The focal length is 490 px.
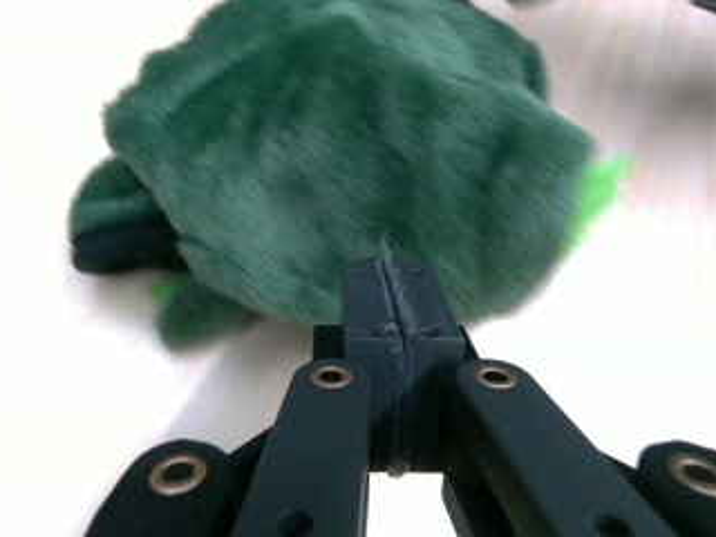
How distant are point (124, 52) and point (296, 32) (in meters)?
0.118

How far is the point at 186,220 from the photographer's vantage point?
125 millimetres

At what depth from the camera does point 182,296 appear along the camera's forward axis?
0.480ft

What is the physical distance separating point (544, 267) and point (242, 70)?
96mm

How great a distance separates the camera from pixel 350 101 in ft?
0.406

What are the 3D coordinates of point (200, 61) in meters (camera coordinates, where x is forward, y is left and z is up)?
(0.140, 0.046, 0.061)

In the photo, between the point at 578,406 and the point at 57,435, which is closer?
the point at 57,435

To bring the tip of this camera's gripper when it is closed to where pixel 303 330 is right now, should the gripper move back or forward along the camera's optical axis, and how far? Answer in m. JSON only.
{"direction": "forward", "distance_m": 0.048}

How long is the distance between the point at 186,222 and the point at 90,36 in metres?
0.146

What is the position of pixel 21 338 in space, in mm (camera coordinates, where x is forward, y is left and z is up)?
(145, 104, -22)

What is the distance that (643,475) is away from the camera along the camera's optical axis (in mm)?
57

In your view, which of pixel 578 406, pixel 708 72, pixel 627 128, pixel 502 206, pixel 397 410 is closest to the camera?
pixel 397 410

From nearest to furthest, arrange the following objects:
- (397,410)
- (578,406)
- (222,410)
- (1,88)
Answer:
(397,410) < (222,410) < (578,406) < (1,88)

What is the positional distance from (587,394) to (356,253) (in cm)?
10.2

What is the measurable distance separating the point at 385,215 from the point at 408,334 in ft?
0.153

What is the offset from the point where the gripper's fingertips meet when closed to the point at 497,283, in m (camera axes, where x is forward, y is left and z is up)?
(0.010, -0.030, 0.004)

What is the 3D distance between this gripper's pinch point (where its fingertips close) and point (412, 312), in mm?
29

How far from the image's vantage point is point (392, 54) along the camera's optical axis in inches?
4.86

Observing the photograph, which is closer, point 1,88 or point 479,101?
point 479,101

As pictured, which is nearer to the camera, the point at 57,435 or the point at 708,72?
the point at 57,435

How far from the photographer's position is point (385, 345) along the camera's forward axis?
7.8 centimetres

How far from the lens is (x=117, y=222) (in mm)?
134

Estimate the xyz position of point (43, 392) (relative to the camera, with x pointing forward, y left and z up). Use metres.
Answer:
(0.139, 0.092, -0.037)

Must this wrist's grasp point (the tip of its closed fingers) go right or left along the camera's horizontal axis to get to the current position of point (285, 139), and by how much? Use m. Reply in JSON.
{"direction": "left", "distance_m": 0.024}

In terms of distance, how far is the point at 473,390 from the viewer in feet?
0.227

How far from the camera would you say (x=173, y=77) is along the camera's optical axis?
0.139 meters

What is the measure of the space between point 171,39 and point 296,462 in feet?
0.723
